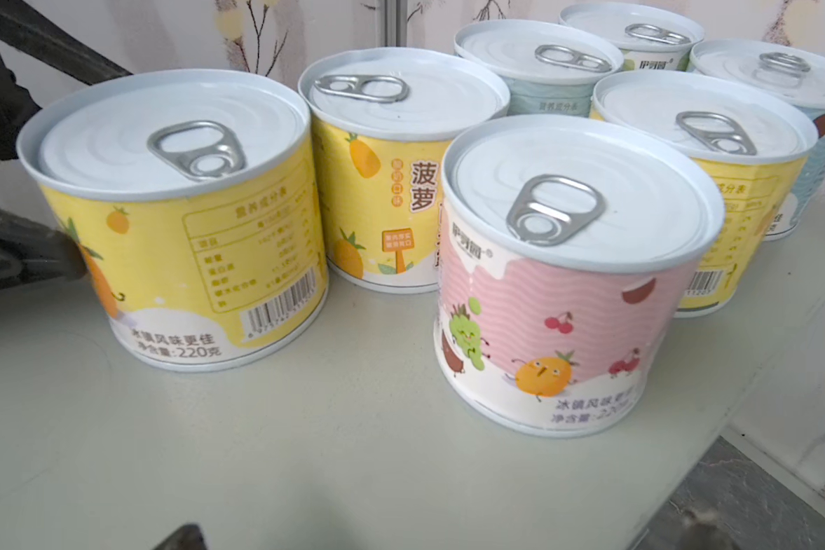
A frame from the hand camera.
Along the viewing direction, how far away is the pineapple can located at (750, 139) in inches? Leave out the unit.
6

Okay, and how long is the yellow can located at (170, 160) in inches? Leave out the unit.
4

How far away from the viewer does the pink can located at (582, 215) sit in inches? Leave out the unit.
5

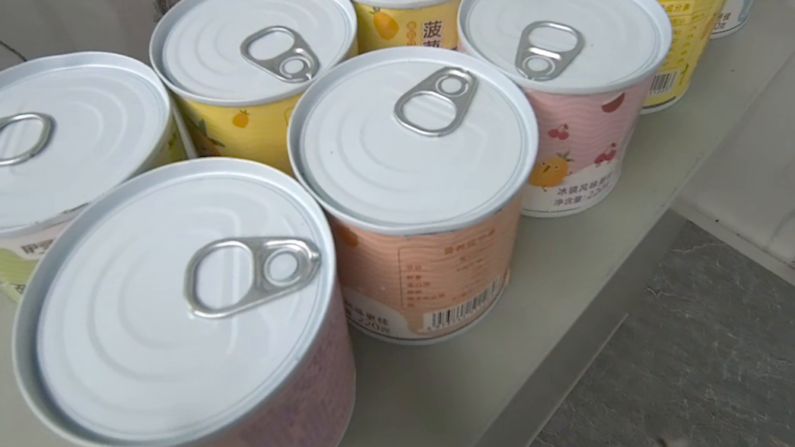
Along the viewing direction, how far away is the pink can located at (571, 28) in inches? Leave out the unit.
7

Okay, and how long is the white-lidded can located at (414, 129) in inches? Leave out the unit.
4

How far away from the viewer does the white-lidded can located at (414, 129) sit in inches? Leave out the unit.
6

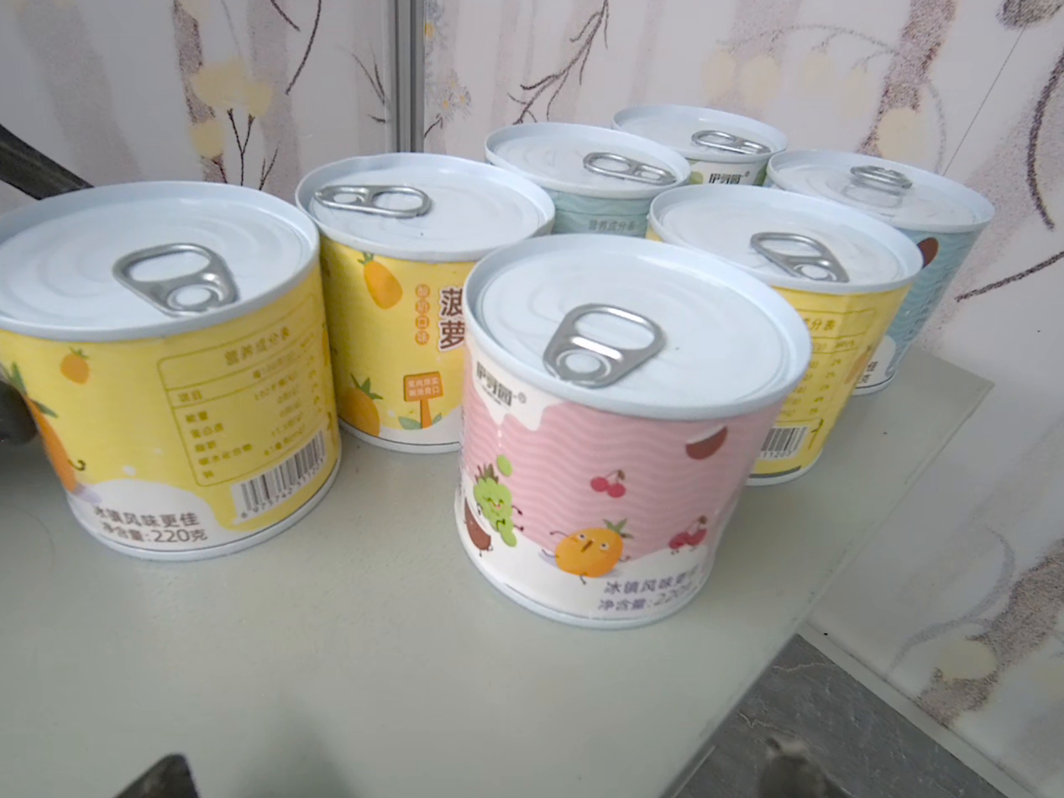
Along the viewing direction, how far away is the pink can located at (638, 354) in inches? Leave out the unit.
5

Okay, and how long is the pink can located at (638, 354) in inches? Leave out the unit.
4

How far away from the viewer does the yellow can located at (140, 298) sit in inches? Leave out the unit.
5

